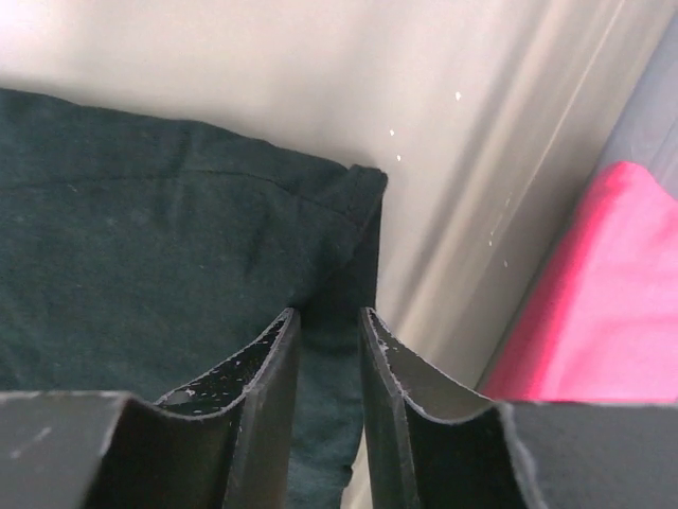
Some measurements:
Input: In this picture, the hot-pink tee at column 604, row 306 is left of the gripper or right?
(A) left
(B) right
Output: (B)
